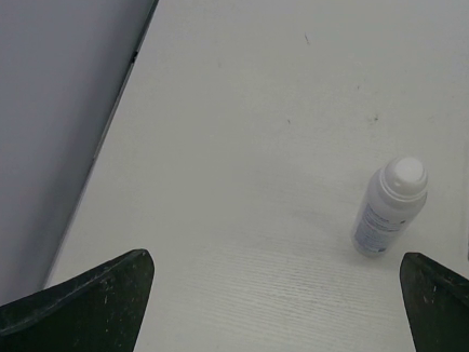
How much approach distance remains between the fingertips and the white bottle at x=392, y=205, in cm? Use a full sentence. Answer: In the pointing direction, the distance still to close between the jaws and the white bottle at x=392, y=205 is 10.2 cm.
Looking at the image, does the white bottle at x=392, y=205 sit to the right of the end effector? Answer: yep
